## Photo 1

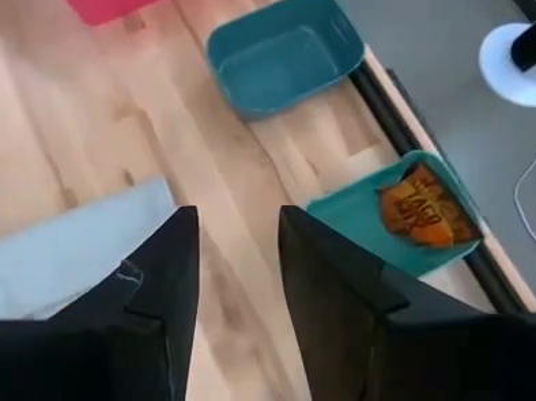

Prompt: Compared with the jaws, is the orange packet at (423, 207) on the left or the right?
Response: right

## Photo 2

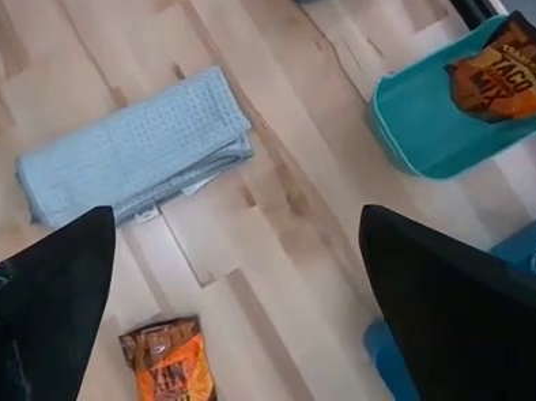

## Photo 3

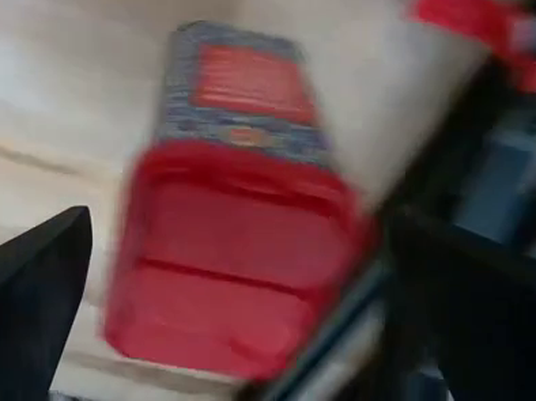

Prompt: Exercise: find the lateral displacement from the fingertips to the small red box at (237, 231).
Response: 0.5 centimetres to the left

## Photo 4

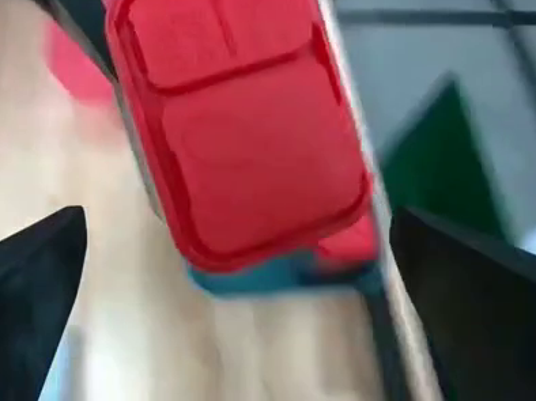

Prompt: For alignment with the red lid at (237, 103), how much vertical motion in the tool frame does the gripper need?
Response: 3.4 centimetres up

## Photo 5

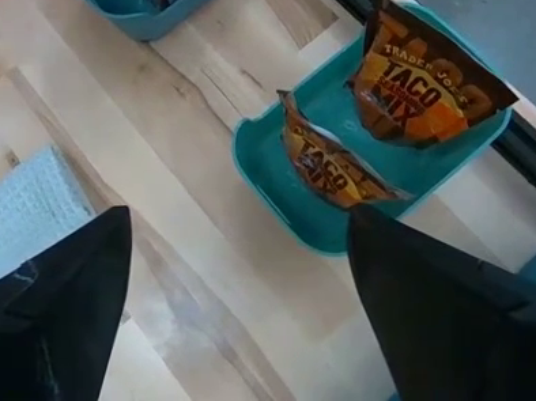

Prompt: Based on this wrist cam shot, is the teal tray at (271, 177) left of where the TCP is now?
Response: no

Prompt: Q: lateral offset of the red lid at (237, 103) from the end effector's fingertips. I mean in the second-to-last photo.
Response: 0.4 centimetres to the left

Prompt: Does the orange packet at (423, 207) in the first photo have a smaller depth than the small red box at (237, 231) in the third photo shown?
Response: no

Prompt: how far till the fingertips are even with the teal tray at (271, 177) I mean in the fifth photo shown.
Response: about 20.2 centimetres

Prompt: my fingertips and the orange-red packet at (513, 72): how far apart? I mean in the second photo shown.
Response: about 35.1 centimetres

